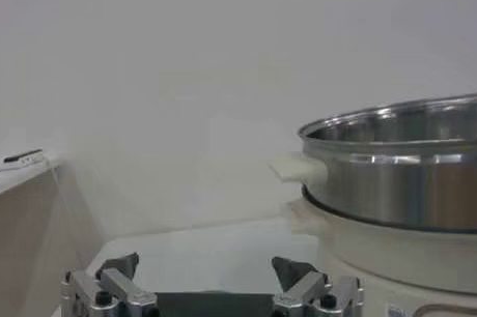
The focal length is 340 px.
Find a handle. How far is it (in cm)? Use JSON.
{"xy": [297, 168], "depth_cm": 35.3}
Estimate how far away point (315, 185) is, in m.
0.358
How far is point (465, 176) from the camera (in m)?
0.249
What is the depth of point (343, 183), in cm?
32.3
